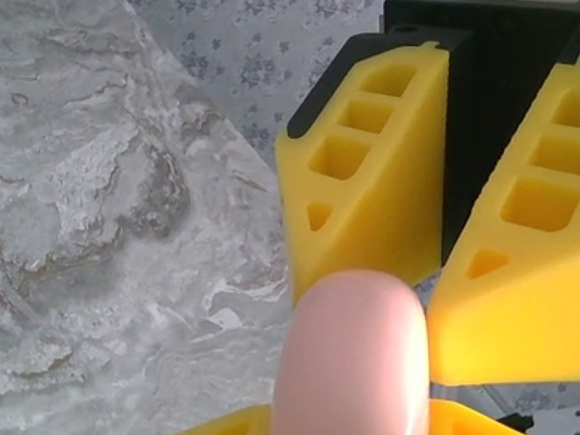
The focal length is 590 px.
Prompt: What's the depth to the spot at pixel (x=431, y=416) in centimetres? Leave out the unit.
Response: 8

Prompt: Out of the pink charging case @ (x=352, y=411) and the spot at pixel (x=35, y=102), which one is the farther away?
Response: spot at pixel (x=35, y=102)

Prompt: Estimate how far from the lens the spot at pixel (x=133, y=261) is. Measure in centimetres. Leave out the unit.
Response: 45

Prompt: Need depth of the spot at pixel (x=125, y=335) from the camera. Measure in centimetres. Leave out the unit.
Response: 41

Prompt: Is the spot at pixel (x=145, y=431) further back in the scene than the spot at pixel (x=18, y=85)?
Response: no

Prompt: What's the depth to the spot at pixel (x=23, y=227) in centimetres? Leave out the unit.
Response: 40

Prompt: what is distance between the pink charging case @ (x=352, y=411) and the spot at pixel (x=431, y=416)
Measure in centimetres. Leave out the unit.
Response: 2

